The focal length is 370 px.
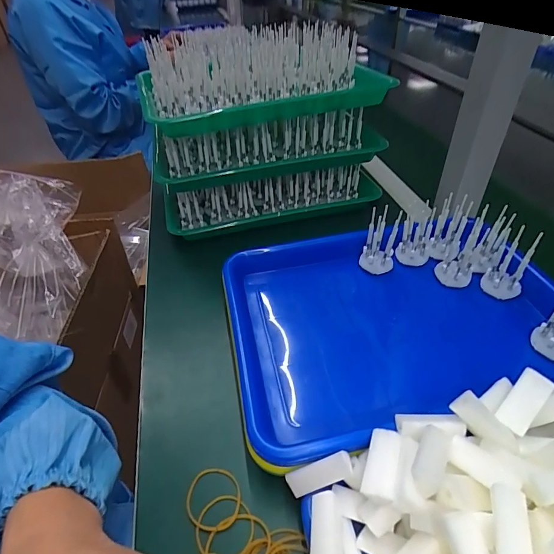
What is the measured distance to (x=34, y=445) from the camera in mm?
227

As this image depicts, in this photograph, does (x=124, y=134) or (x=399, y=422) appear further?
(x=124, y=134)

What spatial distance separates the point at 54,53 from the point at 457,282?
1093 mm

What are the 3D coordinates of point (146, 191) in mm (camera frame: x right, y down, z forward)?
(-329, -216, 950)

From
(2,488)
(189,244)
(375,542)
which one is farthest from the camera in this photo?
(189,244)

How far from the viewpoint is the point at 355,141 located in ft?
1.815

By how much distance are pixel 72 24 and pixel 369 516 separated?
126.8 cm

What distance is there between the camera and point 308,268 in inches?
17.89

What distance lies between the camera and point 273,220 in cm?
55.3

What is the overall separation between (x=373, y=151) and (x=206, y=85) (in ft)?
0.794

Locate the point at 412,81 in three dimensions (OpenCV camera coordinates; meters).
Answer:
(0.657, -0.947, 1.818)

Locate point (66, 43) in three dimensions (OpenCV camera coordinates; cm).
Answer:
(-52.8, -58.5, 94.4)

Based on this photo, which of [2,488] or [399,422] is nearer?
[2,488]

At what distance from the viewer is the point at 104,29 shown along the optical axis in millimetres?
1064

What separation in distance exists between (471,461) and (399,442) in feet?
0.152

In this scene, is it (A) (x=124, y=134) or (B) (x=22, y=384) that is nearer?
(B) (x=22, y=384)

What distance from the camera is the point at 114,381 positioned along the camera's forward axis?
0.668m

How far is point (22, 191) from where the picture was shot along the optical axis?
624mm

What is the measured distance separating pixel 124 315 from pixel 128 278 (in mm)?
77

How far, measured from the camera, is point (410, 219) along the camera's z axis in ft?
1.442

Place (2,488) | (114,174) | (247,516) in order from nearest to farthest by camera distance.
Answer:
(2,488)
(247,516)
(114,174)

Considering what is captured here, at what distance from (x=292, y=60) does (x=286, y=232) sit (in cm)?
24.3

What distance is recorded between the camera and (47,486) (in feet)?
0.697
